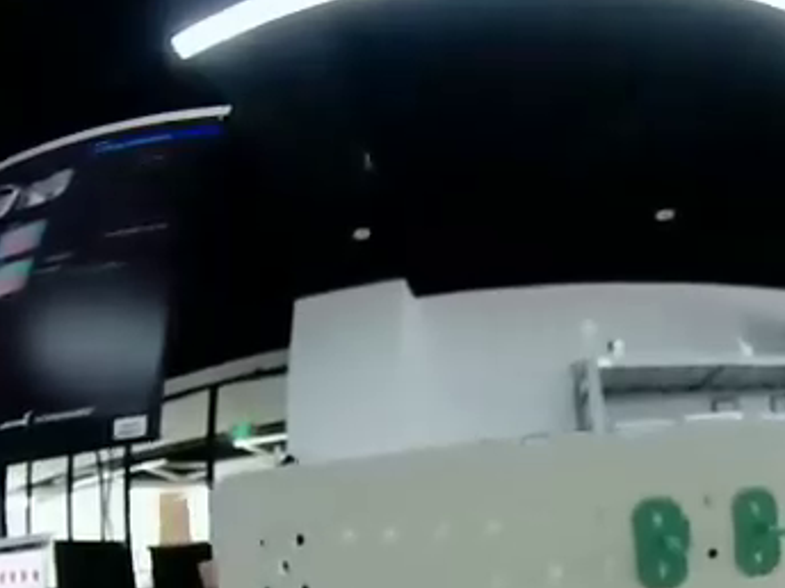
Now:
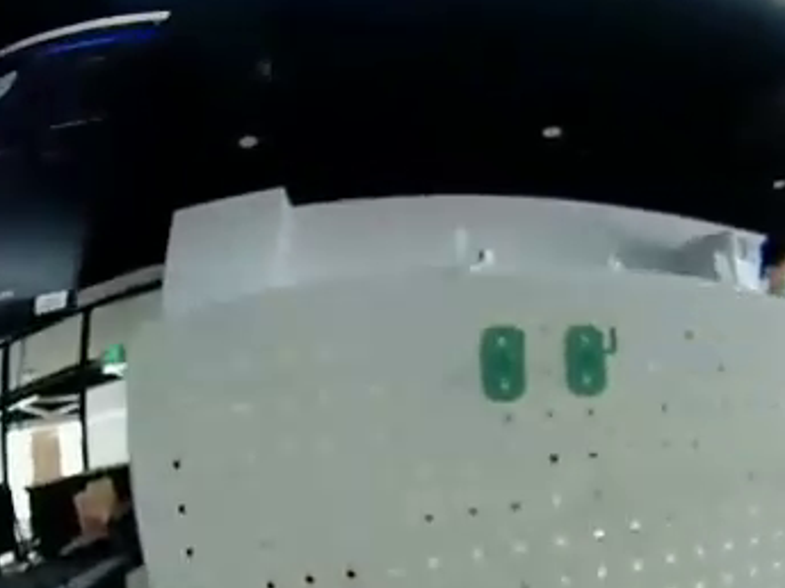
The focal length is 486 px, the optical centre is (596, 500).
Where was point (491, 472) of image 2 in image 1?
out of view
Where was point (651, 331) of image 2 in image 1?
out of view
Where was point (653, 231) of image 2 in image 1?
[779, 308]
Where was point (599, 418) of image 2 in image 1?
out of view
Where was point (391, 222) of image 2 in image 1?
[516, 313]
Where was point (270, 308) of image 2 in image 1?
[373, 476]
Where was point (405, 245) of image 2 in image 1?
[532, 336]
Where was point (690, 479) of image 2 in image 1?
out of view
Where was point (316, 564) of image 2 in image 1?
out of view
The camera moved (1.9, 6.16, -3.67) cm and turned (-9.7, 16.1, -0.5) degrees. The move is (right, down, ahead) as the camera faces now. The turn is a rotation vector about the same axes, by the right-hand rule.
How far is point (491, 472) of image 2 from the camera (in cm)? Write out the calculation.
Match in image 1: out of view, so can't triangulate
Estimated depth ≈ 27.8 cm
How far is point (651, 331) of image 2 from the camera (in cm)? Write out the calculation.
Match in image 1: out of view, so can't triangulate
Estimated depth ≈ 30.7 cm
